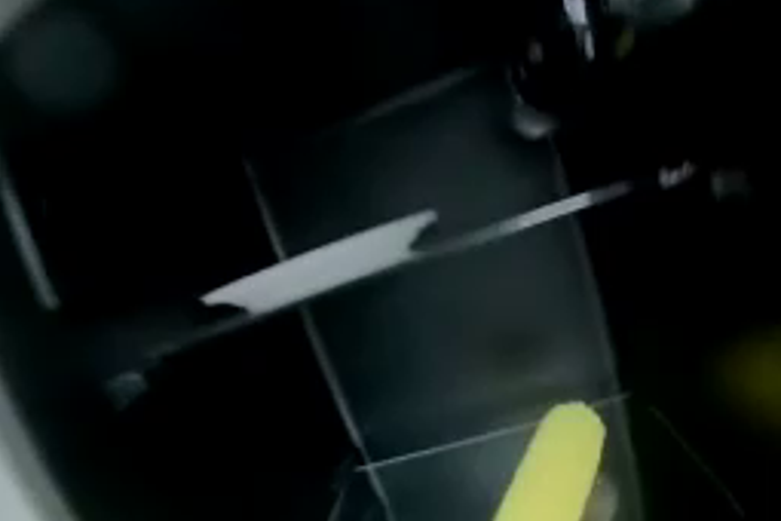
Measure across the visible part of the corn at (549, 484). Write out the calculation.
Physical size ≈ 5.2 cm
Edges: (518, 469), (590, 504)
Apparent size = √((590 - 518)² + (504 - 469)²) = 80 px
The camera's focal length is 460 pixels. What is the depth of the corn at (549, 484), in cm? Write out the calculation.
Distance from the camera = focal length × physical size / apparent size = 460 × 5.2 / 80 = 29.9 cm
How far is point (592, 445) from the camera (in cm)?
30.1
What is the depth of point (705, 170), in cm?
16.3
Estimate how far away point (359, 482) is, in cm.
47.1
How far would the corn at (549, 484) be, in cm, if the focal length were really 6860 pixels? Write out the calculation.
Distance from the camera = focal length × physical size / apparent size = 6860 × 5.2 / 80 = 445.9 cm
